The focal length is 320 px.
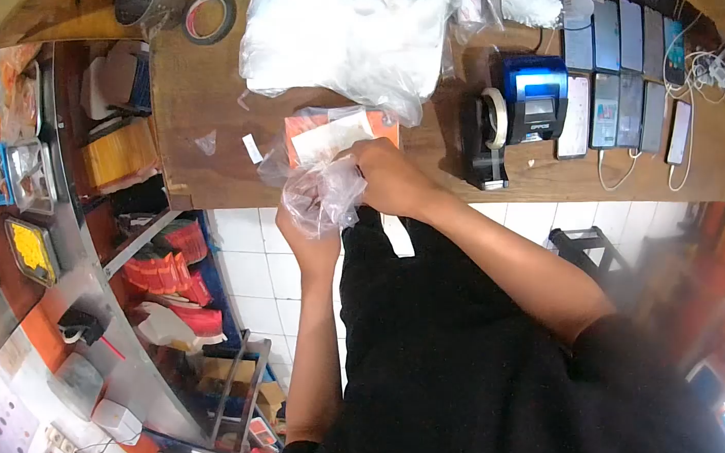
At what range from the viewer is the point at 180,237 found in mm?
1286

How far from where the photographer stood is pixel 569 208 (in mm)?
1458

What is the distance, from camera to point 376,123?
44.0 cm

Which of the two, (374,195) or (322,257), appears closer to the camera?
(374,195)

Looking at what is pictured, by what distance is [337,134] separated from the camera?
1.335ft

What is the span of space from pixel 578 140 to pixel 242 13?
2.215 ft

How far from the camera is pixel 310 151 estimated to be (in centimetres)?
42.3

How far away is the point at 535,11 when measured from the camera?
342mm

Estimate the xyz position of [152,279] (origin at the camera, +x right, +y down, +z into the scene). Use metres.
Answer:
(-0.893, 0.233, 1.114)

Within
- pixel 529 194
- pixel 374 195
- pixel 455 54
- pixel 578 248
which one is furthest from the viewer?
pixel 578 248

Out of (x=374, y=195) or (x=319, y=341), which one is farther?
(x=319, y=341)

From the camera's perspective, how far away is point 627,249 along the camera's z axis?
1.608 metres

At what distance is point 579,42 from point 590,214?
4.674ft

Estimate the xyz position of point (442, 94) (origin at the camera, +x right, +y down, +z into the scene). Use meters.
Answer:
(0.135, -0.226, 0.497)

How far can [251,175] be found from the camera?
1.888 ft

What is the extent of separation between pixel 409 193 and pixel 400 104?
169 millimetres

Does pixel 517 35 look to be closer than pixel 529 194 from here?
Yes

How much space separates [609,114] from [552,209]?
3.630ft

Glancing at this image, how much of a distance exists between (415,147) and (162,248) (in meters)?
1.255

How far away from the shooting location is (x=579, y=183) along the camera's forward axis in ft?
1.806

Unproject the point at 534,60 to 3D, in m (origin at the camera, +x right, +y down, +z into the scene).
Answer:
(0.264, -0.258, 0.390)

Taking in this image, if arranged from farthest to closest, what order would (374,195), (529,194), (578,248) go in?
1. (578,248)
2. (529,194)
3. (374,195)

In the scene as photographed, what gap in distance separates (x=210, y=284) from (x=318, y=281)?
1.356 m
